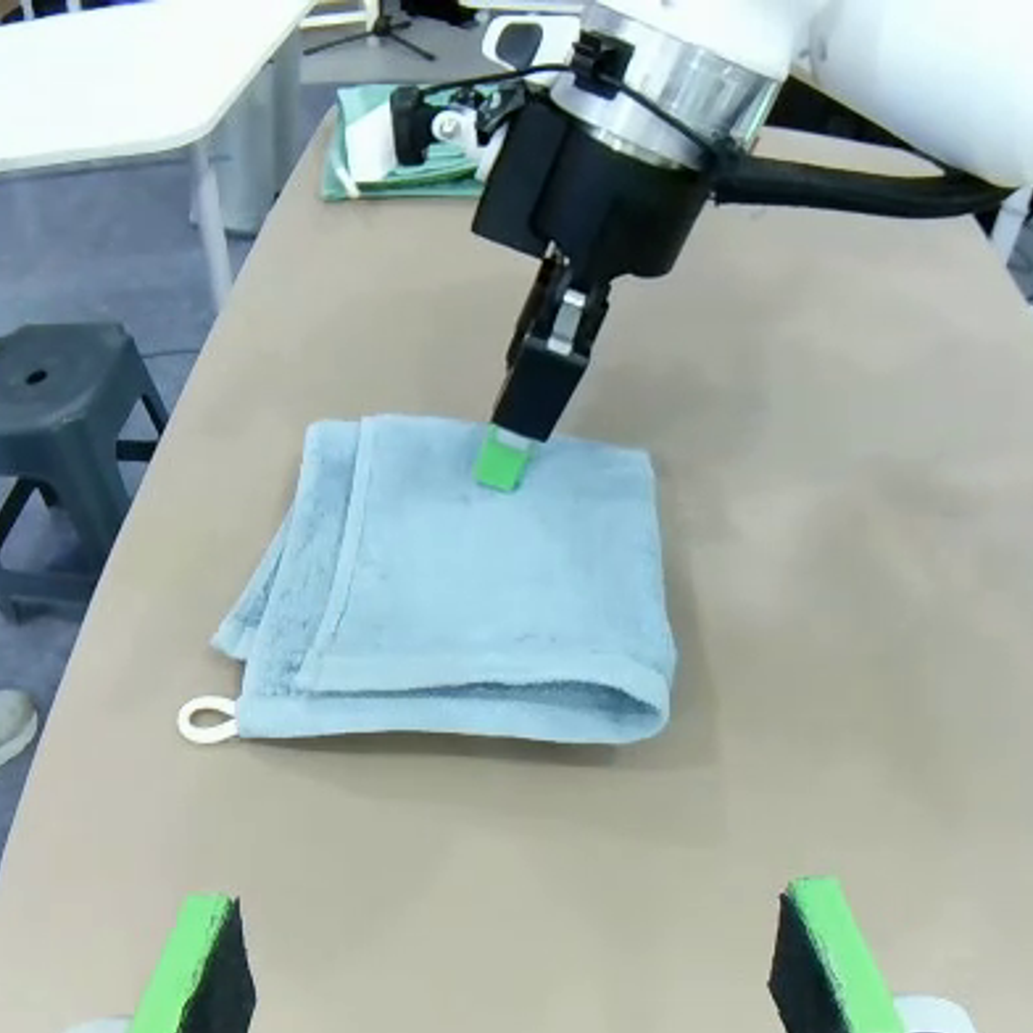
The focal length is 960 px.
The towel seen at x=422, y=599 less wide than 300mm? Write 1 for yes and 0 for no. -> 1
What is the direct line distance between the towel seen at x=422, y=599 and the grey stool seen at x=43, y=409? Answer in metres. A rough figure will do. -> Roughly 1.05m.
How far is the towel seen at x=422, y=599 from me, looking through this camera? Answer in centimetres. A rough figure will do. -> About 44cm.
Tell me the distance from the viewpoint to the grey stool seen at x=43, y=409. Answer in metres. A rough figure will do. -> Close to 1.22m.
